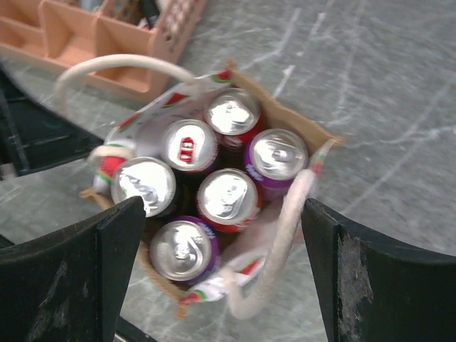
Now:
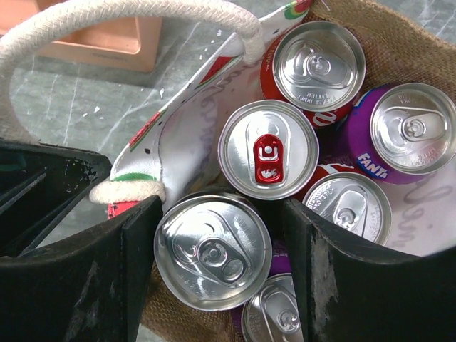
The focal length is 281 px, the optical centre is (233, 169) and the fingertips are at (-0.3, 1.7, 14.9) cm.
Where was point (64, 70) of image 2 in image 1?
[99, 95]
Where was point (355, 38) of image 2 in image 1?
[257, 101]
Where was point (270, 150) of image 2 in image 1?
[189, 144]
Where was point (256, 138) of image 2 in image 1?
[183, 138]
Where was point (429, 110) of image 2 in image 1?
[291, 146]
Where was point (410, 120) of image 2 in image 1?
[278, 149]
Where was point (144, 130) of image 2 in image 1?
[129, 122]
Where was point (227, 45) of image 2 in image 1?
[180, 88]
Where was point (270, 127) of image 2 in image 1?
[192, 133]
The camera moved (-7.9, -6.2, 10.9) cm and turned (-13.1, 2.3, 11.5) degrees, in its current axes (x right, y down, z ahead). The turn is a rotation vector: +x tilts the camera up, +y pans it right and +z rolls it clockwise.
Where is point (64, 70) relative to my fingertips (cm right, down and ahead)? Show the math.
In image 1: (99, 95)
Lens distortion: small, but the shift is too small to rely on once the turn is undone
Estimated depth ~ 27.9 cm
Right of the camera ~ -17.0 cm
Down from the camera ~ -9.9 cm
From the fingertips = (right, down, depth) - fingertips = (-17.0, -9.9, 27.9) - (-0.3, 1.7, 14.9) = (-16.7, -11.6, 13.0) cm
Between the fingers? no
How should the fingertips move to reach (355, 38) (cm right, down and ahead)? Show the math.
In image 1: (257, 101)
Lens distortion: small
Without the rotation = (257, 101) rotated by (13.1, -2.3, -11.5) degrees = (225, 26)
Disparity in x = 225 - 355 = -130 px
Pixels from centre = 225 - 233 = -8 px
Depth = (focal length * move right - pixels from centre * move ahead) / disparity = (281 * (-7.9) - (-8) * 10.9) / (-130) = (-2219.9 - (-87.2)) / (-130) = -2132.7 / (-130) = 16.4 cm
Right of the camera = (x - centre x) * depth / focal length = (355 - 233) * 16.4 / 281 = 7.1 cm
Down from the camera = (y - centre y) * depth / focal length = (38 - 169) * 16.4 / 281 = -7.6 cm
From the fingertips = (right, down, depth) - fingertips = (7.1, -7.6, 16.4) - (-0.3, 1.7, 14.9) = (7.4, -9.3, 1.5) cm
Between the fingers? no
